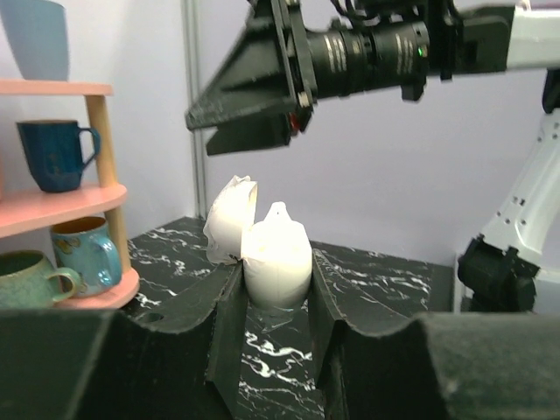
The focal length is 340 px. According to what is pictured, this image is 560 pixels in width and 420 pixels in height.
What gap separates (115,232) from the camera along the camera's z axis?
599 millimetres

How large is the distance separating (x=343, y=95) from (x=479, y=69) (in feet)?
0.402

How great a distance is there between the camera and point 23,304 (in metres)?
0.465

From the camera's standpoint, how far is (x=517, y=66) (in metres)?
0.328

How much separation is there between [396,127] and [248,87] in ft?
1.975

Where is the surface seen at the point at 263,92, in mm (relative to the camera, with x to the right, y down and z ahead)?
(-12, -87, 244)

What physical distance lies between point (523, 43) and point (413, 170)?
0.466 metres

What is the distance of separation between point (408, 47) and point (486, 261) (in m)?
0.321

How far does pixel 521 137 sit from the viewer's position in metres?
0.674

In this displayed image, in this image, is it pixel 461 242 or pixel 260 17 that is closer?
pixel 260 17

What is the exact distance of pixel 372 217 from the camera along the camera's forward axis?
0.849m

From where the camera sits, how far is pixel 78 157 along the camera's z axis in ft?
1.812

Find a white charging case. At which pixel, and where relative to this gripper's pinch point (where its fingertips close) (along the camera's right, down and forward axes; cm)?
[276,254], offset (0.0, -0.6, -3.9)

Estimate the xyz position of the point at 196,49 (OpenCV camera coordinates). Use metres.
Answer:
(-0.233, -0.450, 0.931)

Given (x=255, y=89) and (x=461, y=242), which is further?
(x=461, y=242)

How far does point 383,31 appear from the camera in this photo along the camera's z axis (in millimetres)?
277

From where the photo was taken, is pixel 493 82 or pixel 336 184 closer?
pixel 493 82

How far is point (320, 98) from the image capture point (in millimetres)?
294
